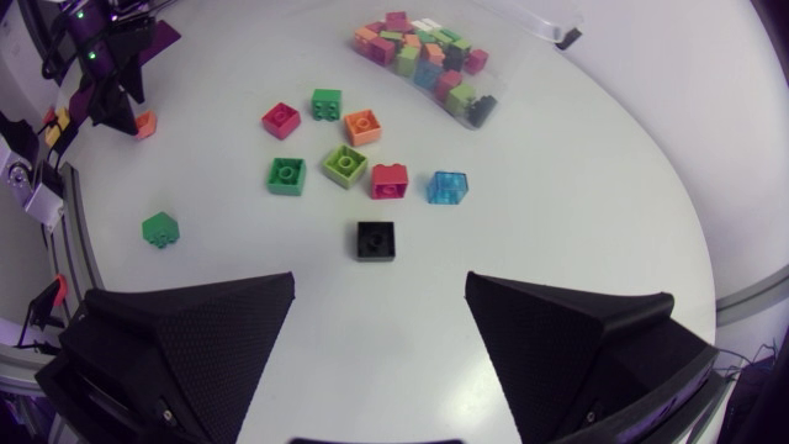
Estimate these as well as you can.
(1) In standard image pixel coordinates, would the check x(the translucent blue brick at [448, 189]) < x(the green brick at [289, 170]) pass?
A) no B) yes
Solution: A
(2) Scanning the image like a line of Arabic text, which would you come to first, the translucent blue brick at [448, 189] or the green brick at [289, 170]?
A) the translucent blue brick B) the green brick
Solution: A
